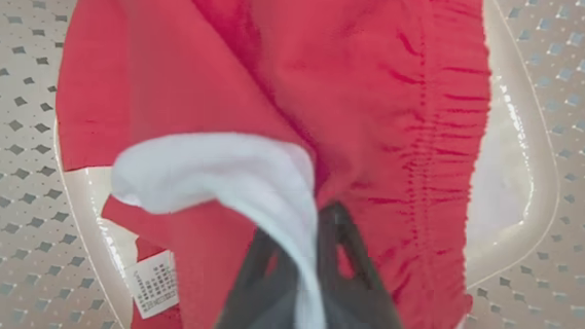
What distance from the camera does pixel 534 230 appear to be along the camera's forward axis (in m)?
0.240

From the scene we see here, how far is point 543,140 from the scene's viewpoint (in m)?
0.239

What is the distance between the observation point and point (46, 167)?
0.218 m

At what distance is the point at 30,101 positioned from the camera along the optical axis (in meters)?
0.211

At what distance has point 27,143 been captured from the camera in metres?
0.213
